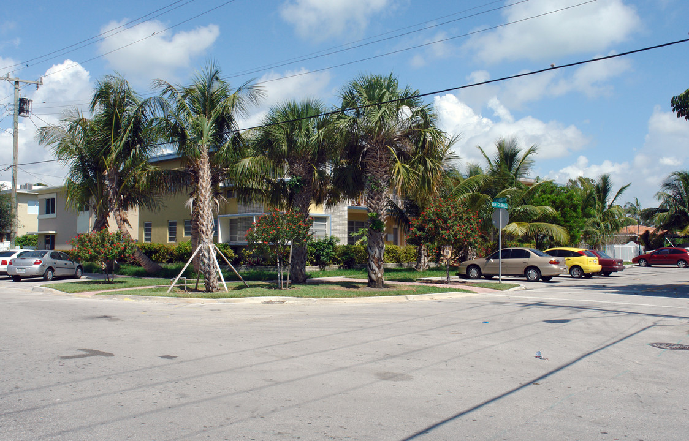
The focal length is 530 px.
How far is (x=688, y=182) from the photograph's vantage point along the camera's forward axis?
43812 mm

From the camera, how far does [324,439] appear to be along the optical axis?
4555 millimetres

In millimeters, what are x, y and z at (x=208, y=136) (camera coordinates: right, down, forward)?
(-4637, -2866, 18031)

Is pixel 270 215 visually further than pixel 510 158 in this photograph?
No

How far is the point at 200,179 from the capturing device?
18047 mm

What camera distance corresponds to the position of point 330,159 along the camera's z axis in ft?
63.9

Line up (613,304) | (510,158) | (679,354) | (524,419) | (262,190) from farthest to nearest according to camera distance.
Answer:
1. (510,158)
2. (262,190)
3. (613,304)
4. (679,354)
5. (524,419)

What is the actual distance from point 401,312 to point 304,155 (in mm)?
8093

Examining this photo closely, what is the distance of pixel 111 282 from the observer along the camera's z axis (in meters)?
21.8

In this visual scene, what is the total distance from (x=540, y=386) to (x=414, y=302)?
9.30 meters

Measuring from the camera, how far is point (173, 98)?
1867 cm

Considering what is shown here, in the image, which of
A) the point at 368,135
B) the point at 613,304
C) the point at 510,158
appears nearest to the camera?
the point at 613,304

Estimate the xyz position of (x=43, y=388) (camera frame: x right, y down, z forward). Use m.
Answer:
(-3.46, 1.93, 6.09)

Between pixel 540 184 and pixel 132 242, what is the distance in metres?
23.2

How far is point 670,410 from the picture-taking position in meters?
5.42

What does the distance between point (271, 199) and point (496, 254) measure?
10690 millimetres

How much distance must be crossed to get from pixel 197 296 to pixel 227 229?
1473cm

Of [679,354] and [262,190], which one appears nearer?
[679,354]

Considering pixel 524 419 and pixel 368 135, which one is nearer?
pixel 524 419

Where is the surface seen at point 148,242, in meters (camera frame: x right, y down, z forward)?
(-13.38, 1.48, 36.12)

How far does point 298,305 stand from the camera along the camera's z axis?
15.0m

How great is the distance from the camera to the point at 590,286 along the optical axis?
68.9ft

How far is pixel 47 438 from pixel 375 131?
45.4ft
